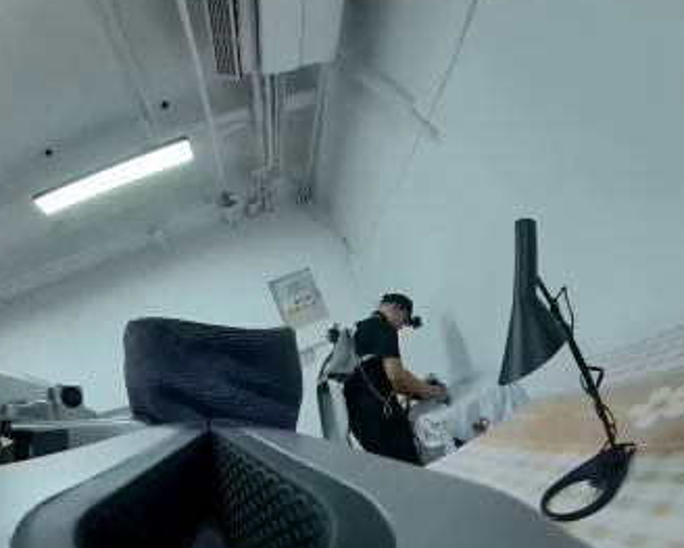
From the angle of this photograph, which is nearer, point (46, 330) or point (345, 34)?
point (345, 34)

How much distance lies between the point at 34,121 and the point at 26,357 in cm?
252.9

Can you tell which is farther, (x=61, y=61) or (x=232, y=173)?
(x=232, y=173)

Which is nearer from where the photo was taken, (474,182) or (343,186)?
(474,182)

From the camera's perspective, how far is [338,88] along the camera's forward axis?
2352mm

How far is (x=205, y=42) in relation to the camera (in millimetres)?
1809

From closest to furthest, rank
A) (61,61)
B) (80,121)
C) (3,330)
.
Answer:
1. (61,61)
2. (80,121)
3. (3,330)

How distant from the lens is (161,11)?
4.783ft

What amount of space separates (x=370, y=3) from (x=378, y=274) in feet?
7.108

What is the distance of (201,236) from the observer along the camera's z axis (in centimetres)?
315.6

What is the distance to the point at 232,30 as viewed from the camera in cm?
140.5

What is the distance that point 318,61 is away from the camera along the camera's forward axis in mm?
1888

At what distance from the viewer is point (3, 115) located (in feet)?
3.950

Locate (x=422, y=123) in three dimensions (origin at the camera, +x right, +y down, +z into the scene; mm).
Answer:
(502, -843, 1822)

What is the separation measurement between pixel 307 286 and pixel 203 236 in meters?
1.255

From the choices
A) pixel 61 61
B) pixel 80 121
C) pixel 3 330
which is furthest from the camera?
pixel 3 330

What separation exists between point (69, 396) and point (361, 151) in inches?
102.34

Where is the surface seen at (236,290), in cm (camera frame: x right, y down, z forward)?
(-103.7, 17.4, 305.9)

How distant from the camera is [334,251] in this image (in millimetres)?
3466

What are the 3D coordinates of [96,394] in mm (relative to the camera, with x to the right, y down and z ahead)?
(-2265, 1255, 2310)

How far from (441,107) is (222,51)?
1277mm

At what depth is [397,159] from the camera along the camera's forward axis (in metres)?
2.201

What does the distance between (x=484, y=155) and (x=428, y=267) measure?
949 mm
